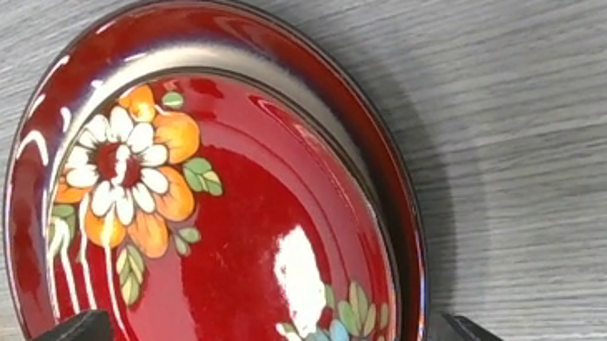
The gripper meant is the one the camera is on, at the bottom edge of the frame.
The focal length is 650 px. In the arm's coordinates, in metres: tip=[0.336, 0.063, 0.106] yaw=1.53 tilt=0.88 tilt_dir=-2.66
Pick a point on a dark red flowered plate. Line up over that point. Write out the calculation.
Dark red flowered plate: at (207, 188)
Where the gripper would land: (379, 283)
Gap right in the picture ~ -0.070 m
Gap up in the picture ~ 0.027 m
Picture right, in the arm's axes = (cos(yaw), sin(yaw)) = (cos(1.53), sin(1.53)) = (0.041, 0.999)
Picture up, in the arm's axes = (-sin(yaw), cos(yaw)) = (-0.999, 0.041)
Move = gap right * picture right + gap up * picture up = -0.070 * (0.041, 0.999) + 0.027 * (-0.999, 0.041) = (-0.030, -0.069) m
Goal = tip + move = (0.336, 0.063) + (-0.030, -0.069) = (0.306, -0.006) m
Length of the move = sqrt((-0.030)**2 + (-0.069)**2) = 0.075 m
Lined up before moving (within 0.02 m)? 0.075 >= 0.02, so no
